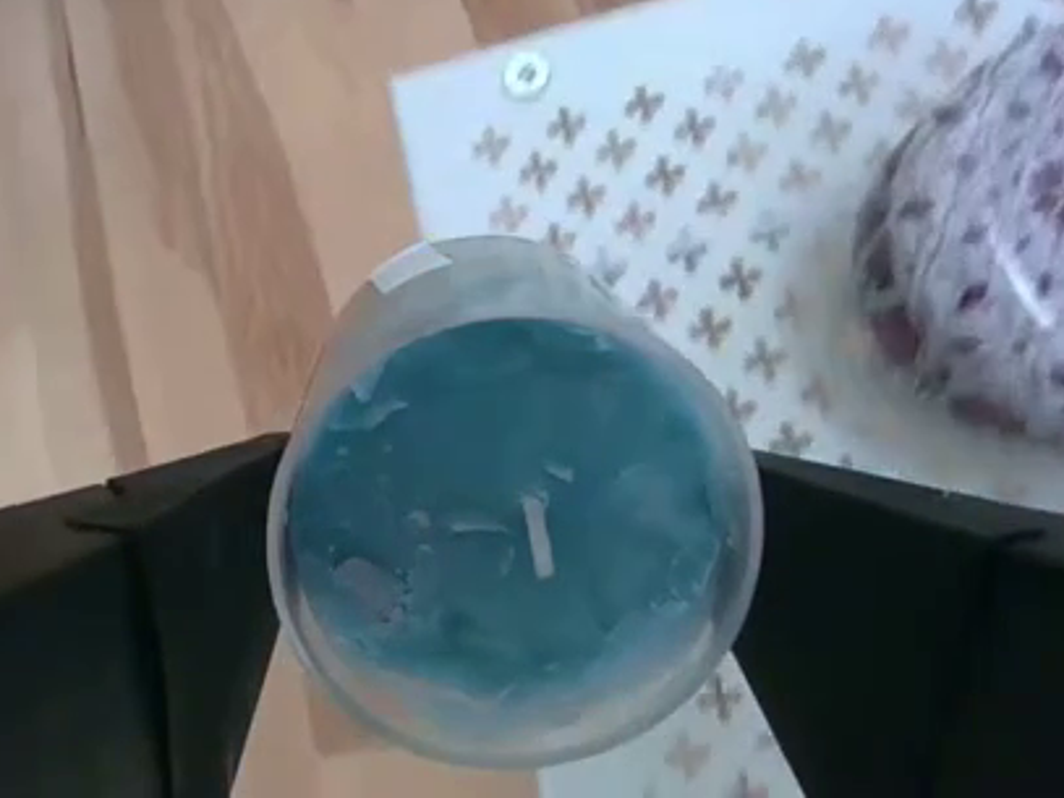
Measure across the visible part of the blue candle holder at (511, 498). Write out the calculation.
Actual size ≈ 5.0 cm
Opposite edges: (345, 708), (657, 335)
Apparent size = √((657 - 345)² + (708 - 335)²) = 486 px
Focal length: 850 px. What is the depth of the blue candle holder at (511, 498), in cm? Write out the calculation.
Distance from the camera = focal length · actual size / apparent size = 850 · 5.0 / 486 = 8.7 cm
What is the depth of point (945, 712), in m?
0.069
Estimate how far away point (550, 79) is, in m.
0.175
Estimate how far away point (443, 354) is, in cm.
8.9
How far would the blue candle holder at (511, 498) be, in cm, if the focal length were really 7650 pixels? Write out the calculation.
Distance from the camera = focal length · actual size / apparent size = 7650 · 5.0 / 486 = 78.7 cm
